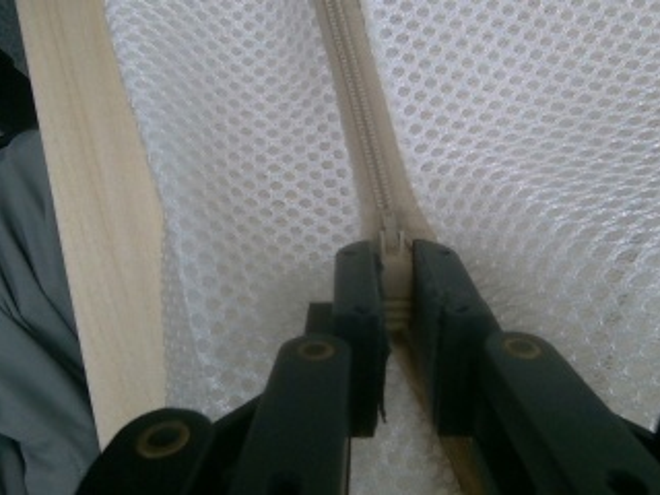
Report the depth difference of the zipper slider @ x=390, y=242 with respect to the point at x=467, y=328. (Unit: cm) Return JSON.
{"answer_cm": 2.3}
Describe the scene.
A dark two-fingered gripper is positioned over a white mesh fabric item with a beige zipper running down it. The mesh lies on a light wood-look surface. Grey fabric is visible at the left edge.
Checking: how far is the point @ x=359, y=106 from my camera right now, in cm? Return JSON.
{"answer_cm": 10.1}
The point at x=209, y=178 — depth, in cm? Return JSON.
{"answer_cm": 10.2}
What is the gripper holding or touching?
The gripper's jaws are closed around the end of the zipper, near its slider.
How far away does the point at x=638, y=335 sit from the point where this was shot, in cm? Return JSON.
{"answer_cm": 8.5}
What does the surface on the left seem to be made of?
Light-coloured wood or wood laminate
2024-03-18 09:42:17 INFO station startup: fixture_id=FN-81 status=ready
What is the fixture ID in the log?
FN-81
